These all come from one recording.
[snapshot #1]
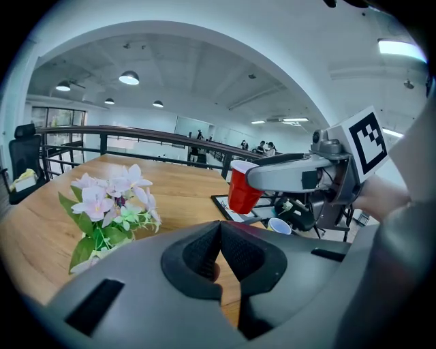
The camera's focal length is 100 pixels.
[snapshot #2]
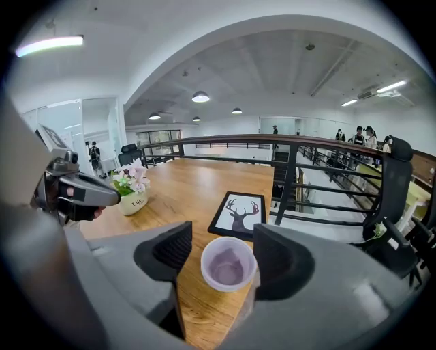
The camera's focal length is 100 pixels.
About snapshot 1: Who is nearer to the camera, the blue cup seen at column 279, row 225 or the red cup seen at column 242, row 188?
red cup
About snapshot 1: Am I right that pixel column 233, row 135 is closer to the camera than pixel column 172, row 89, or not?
Nope.
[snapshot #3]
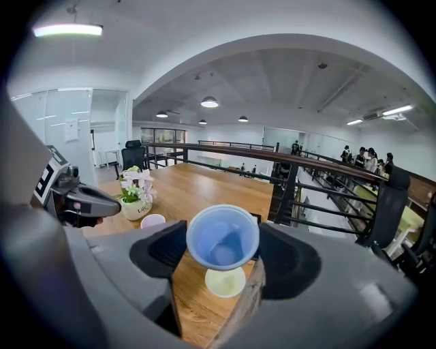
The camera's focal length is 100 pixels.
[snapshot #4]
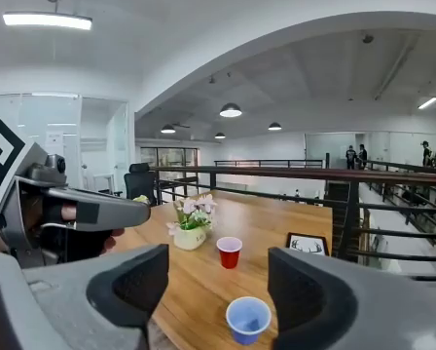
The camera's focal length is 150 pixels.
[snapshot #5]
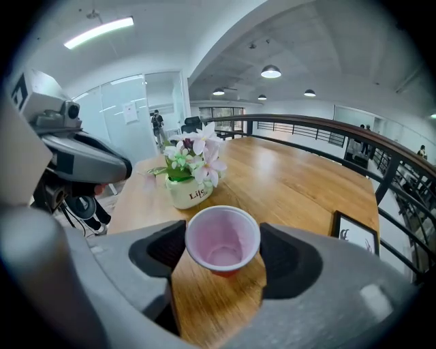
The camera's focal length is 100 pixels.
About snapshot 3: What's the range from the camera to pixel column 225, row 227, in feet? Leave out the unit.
0.3
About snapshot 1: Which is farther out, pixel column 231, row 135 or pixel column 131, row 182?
pixel column 231, row 135
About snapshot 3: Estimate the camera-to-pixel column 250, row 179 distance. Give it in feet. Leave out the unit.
2.7
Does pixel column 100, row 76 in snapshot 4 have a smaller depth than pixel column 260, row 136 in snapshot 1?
Yep.
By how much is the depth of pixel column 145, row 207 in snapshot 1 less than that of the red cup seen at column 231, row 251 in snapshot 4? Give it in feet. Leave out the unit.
0.8
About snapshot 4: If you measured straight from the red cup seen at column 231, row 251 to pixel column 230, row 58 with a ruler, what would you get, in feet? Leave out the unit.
5.8
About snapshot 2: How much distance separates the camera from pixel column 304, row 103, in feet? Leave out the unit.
12.0
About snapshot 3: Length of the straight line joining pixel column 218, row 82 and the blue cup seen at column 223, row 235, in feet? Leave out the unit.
15.4
